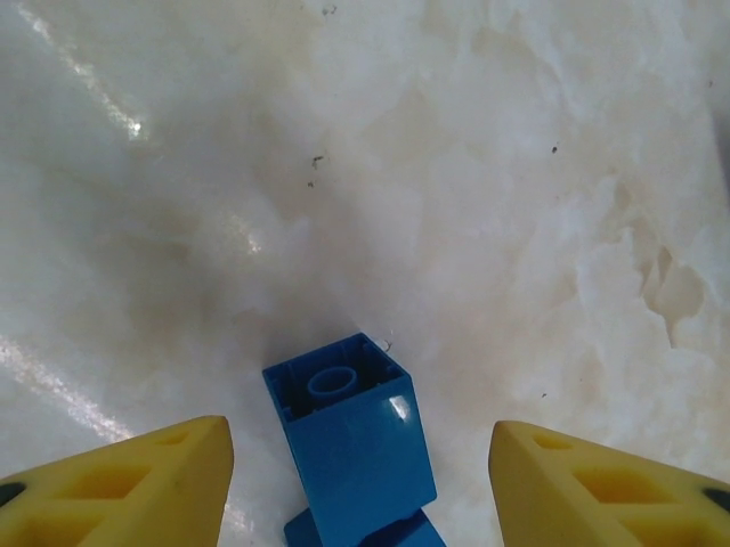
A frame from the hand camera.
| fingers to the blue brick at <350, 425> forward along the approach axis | 0.8 centimetres |
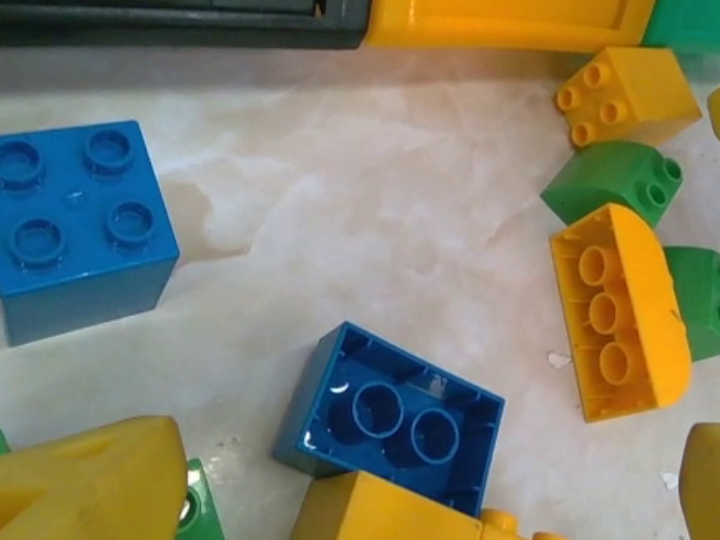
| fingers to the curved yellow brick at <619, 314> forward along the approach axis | 10.0 centimetres |
